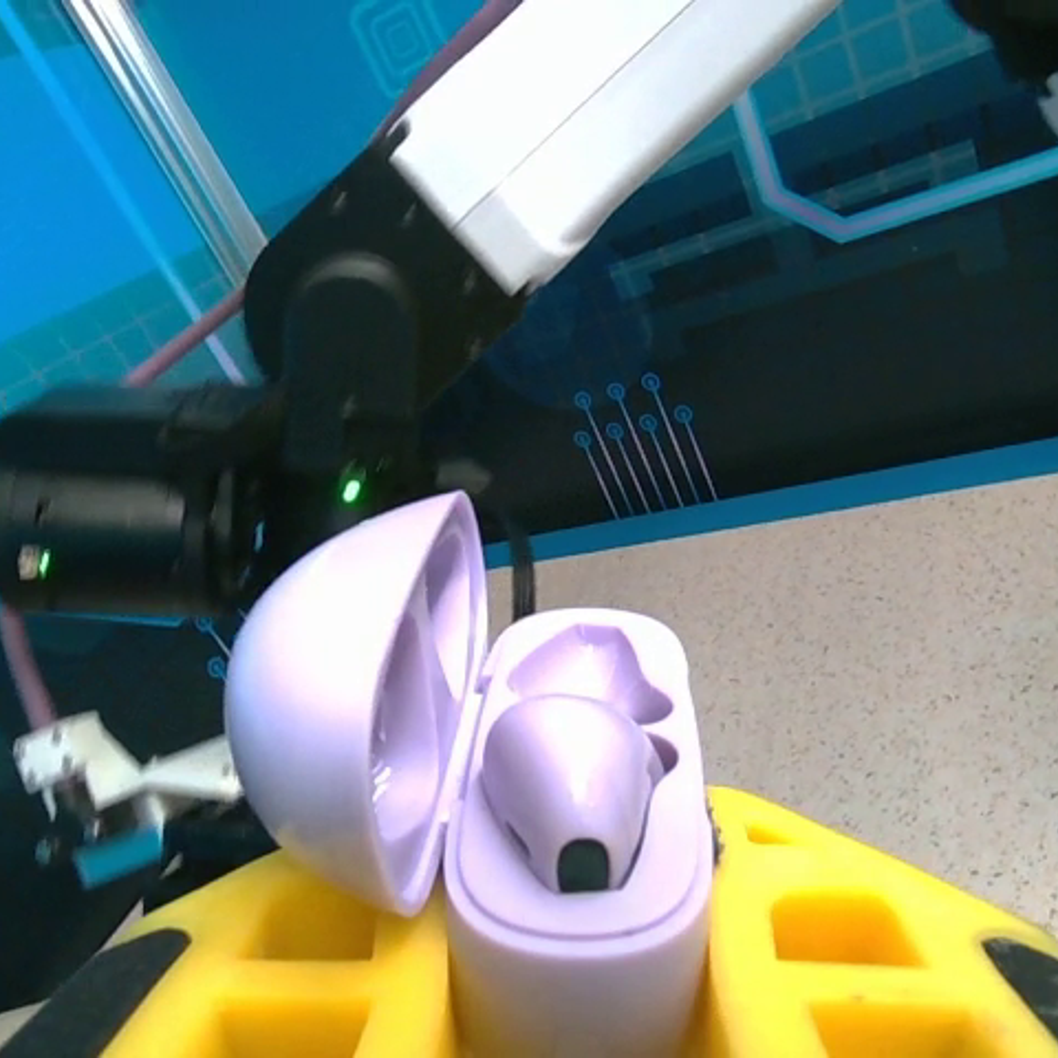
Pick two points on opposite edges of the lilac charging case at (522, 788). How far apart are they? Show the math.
True size ≈ 4.3 cm
Opposite edges: (310, 556), (700, 982)
Size in pixels = sqrt((700 - 310)^2 + (982 - 556)^2) = 578 px
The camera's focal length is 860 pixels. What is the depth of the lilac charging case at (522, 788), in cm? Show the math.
Distance = focal length * true size / size in pixels = 860 * 4.3 / 578 = 6.4 cm
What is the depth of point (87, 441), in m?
0.23
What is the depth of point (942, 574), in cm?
59.9
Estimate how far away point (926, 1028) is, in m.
0.06
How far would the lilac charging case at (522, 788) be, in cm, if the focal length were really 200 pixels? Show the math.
Distance = focal length * true size / size in pixels = 200 * 4.3 / 578 = 1.5 cm
